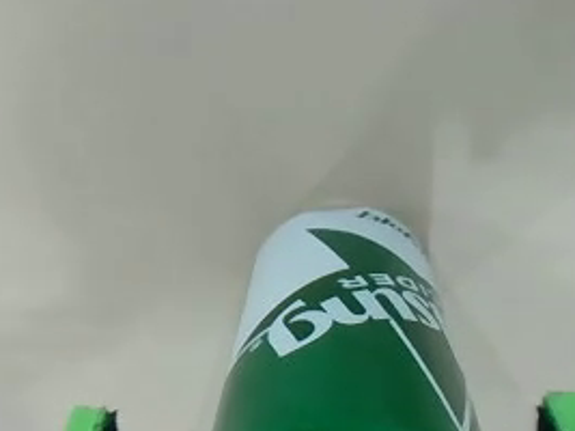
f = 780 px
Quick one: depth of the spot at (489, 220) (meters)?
The camera is 0.231 m from the spot at (489, 220).
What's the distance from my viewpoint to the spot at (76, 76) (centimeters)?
The camera is 22.8 cm from the spot at (76, 76).
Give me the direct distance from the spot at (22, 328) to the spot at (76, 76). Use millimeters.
Straight line: 86 mm.
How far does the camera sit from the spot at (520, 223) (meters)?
About 0.231 m.
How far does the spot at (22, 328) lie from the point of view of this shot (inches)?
Around 9.8 in.
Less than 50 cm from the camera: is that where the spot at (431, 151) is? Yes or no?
yes
